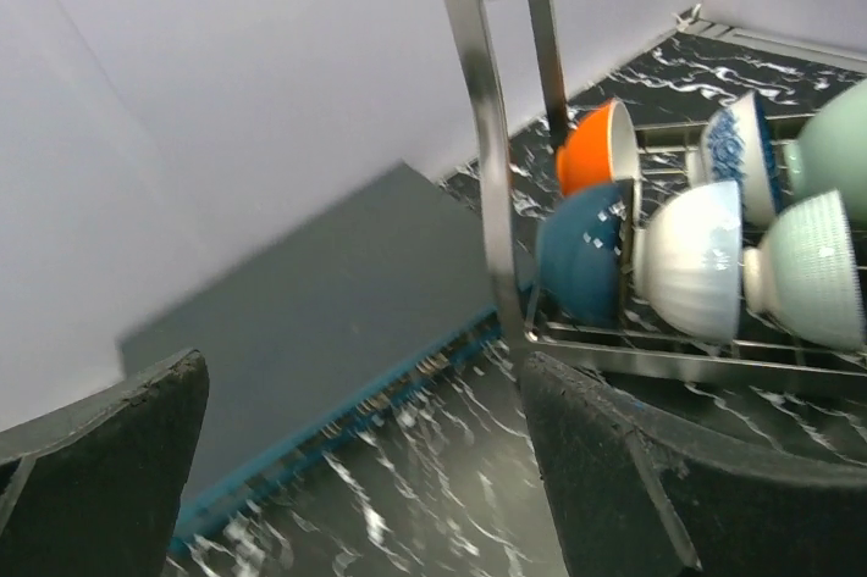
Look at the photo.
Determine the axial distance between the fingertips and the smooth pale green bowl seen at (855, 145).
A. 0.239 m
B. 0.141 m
A
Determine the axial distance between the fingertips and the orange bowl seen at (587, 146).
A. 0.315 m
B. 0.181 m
A
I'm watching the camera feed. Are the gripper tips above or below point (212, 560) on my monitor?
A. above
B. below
A
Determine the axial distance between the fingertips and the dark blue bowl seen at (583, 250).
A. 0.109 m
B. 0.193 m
B
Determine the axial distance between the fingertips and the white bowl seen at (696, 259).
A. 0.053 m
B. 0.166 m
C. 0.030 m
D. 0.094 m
B
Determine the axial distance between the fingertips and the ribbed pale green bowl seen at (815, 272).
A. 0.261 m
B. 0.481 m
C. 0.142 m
C
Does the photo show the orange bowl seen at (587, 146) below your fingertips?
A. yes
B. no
B
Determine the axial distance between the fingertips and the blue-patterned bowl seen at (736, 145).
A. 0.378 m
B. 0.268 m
B
